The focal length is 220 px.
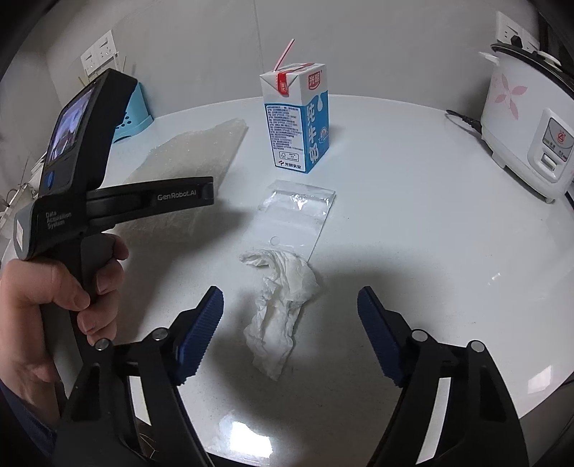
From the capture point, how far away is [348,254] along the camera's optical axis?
167 millimetres

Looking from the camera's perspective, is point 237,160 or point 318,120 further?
point 237,160

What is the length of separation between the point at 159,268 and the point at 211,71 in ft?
1.45

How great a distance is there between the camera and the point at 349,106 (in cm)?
35.5

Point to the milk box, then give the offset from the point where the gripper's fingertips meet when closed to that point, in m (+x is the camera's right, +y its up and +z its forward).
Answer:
[298,119], offset (0.004, 0.142, 0.055)

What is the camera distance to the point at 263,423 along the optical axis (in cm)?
9.8

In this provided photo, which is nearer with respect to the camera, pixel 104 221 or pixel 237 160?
pixel 104 221

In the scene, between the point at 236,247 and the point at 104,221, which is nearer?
the point at 104,221

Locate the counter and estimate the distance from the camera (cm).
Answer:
[413,234], 17.3 cm

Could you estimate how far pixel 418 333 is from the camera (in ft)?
0.23

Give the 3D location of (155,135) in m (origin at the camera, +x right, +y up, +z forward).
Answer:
(-0.300, 0.215, 0.379)

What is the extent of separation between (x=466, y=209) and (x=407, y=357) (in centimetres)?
20.6

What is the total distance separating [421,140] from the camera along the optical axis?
0.889ft

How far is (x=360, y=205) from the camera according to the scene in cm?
19.8

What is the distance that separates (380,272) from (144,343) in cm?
15.3

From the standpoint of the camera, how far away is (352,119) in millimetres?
314

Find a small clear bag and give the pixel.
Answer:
(298,216)

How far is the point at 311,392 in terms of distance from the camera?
110 mm

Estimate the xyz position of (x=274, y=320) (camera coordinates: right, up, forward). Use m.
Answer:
(-0.012, -0.055, 0.132)

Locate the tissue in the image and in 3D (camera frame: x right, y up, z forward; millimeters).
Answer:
(280,309), at (-8, -47, 133)

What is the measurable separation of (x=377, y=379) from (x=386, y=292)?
62mm
